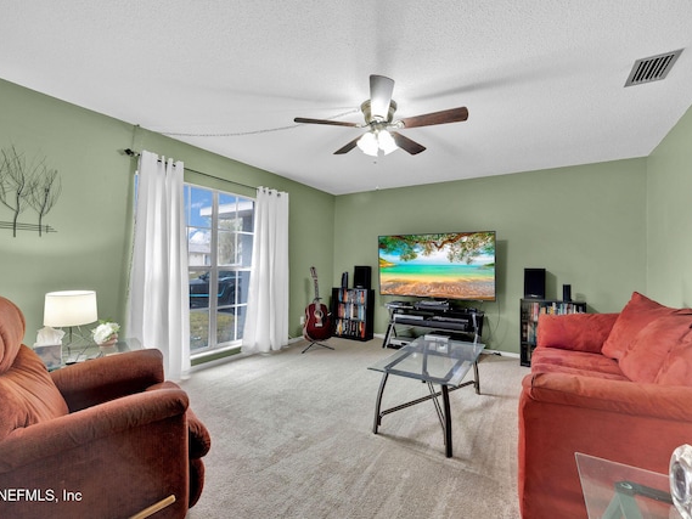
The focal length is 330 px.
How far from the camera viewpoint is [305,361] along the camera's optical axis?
3875mm

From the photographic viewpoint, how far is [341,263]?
18.4 ft

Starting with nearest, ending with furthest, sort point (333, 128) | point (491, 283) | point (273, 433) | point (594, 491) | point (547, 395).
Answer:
point (594, 491), point (547, 395), point (273, 433), point (333, 128), point (491, 283)

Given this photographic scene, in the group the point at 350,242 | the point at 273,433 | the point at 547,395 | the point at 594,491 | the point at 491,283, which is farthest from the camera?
the point at 350,242

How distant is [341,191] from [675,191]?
3897 millimetres

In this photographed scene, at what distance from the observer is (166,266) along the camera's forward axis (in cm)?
311

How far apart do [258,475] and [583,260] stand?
414 cm

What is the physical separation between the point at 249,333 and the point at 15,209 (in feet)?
8.27

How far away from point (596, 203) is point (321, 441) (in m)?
4.02

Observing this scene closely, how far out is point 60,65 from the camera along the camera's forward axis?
2.00m

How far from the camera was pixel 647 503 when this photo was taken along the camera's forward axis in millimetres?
911

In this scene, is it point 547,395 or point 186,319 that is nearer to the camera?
point 547,395

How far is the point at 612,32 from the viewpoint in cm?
171

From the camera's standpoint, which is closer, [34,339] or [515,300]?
[34,339]

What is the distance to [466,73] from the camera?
6.81 ft

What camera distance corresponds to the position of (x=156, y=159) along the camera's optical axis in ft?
9.95

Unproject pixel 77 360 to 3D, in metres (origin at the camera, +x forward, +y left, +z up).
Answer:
(2.21, 1.86, -0.70)

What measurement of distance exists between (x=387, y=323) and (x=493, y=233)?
206 cm

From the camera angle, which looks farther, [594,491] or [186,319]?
[186,319]

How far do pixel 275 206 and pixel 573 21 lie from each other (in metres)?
3.44

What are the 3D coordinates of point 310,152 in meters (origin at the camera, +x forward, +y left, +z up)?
(3.56, 0.39, 1.17)

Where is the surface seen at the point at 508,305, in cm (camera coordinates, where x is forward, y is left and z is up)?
(434, -213, -60)

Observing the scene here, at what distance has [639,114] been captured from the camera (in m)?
2.65
